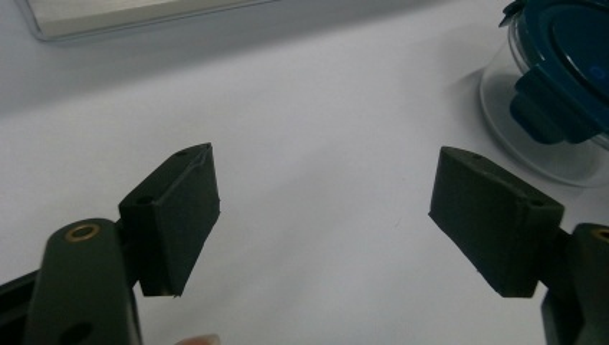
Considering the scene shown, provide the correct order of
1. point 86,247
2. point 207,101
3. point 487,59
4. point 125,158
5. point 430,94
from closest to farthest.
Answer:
point 86,247
point 125,158
point 207,101
point 430,94
point 487,59

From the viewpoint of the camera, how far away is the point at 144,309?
0.444 feet

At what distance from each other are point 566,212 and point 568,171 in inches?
1.51

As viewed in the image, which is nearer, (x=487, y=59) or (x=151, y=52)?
(x=151, y=52)

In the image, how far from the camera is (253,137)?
0.195m

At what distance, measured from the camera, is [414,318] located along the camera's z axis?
0.166 m

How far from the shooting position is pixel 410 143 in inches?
9.02

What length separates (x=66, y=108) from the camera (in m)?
0.171

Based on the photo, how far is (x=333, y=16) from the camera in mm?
279

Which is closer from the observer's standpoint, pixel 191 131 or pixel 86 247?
pixel 86 247

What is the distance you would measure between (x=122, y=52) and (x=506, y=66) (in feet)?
1.085

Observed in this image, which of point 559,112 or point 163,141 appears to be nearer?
point 163,141

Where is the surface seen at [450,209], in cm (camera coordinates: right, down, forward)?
(4.7, 1.2, 9.9)

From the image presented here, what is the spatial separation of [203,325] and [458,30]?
35.3 cm

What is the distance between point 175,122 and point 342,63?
0.140 metres

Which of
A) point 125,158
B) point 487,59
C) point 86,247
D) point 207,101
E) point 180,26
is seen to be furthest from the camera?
point 487,59

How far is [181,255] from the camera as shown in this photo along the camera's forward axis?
0.263 ft

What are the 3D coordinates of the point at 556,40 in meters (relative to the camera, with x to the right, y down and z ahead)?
(0.177, -0.091, 0.215)

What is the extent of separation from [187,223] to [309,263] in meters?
0.096

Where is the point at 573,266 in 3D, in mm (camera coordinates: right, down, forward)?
(57, 20, 65)

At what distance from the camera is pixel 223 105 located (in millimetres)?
200

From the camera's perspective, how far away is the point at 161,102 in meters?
0.189

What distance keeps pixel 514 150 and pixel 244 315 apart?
9.53 inches
